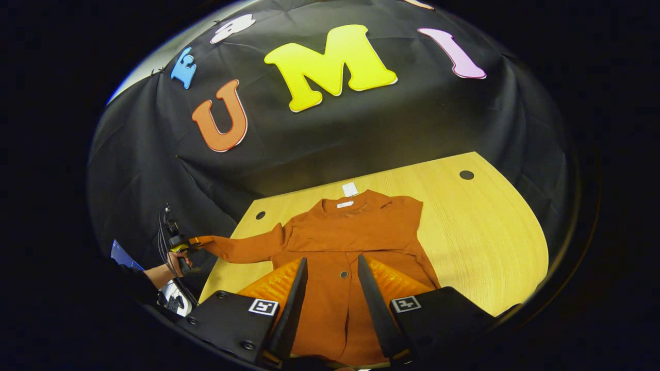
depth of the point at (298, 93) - 44.3cm.
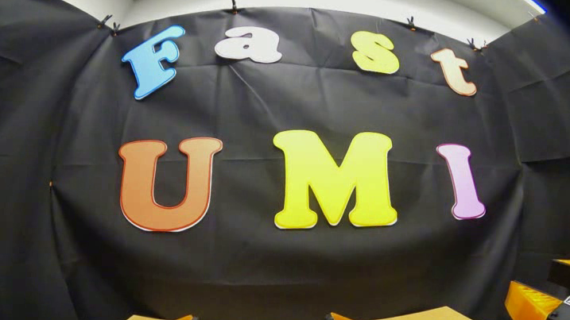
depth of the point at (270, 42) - 78.9cm.
